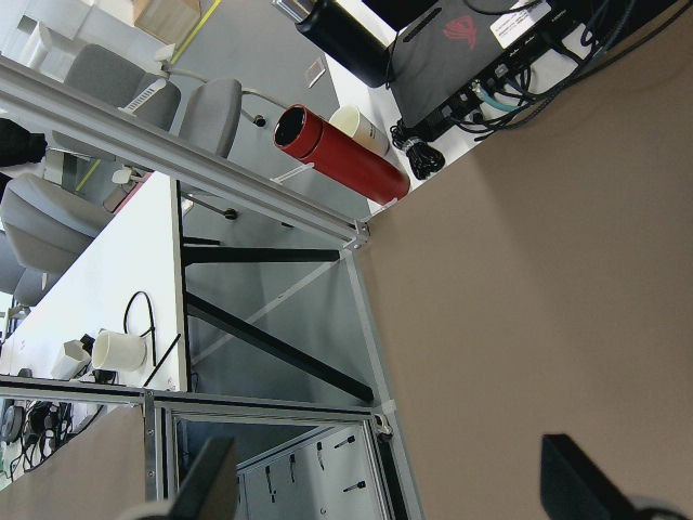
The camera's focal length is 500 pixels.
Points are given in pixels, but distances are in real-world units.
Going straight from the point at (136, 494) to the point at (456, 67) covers 36.5 inches.
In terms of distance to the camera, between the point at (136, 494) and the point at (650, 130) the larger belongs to the point at (136, 494).
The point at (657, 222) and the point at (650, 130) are 3.8 inches apart.
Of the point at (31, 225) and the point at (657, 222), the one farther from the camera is the point at (31, 225).
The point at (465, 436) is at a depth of 21.1 inches.
